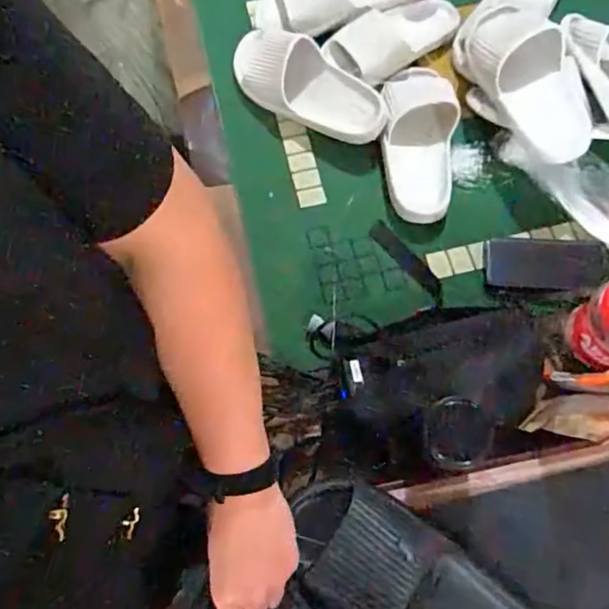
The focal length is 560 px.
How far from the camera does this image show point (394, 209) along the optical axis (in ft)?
2.55

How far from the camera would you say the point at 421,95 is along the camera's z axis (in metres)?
0.80

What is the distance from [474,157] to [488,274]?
0.18 m

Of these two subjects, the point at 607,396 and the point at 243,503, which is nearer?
the point at 243,503

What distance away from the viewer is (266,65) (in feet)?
2.69

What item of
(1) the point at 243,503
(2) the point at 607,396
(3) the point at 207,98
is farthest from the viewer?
(3) the point at 207,98

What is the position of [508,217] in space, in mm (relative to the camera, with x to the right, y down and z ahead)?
(285, -122, 784)

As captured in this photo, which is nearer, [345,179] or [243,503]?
[243,503]

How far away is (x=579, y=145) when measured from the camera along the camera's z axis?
2.367 feet

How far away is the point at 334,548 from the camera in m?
0.53

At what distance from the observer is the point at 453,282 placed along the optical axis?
2.480 ft

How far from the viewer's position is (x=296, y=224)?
2.634 ft

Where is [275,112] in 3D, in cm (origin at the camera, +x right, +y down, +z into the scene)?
(-4.3, -28.6, 83.8)

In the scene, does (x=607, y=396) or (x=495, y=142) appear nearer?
(x=607, y=396)

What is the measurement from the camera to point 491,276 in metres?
0.75

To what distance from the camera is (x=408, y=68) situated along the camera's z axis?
0.85 m

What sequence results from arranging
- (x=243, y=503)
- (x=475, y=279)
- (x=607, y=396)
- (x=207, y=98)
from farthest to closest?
(x=207, y=98), (x=475, y=279), (x=607, y=396), (x=243, y=503)

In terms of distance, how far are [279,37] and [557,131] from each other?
16.17 inches

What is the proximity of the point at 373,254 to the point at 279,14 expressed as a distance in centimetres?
42.2

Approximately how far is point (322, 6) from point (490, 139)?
33.0cm

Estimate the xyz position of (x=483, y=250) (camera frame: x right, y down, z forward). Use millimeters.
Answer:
(244, -74, 766)

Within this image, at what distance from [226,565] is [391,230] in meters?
0.49

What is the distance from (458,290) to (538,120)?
0.25 metres
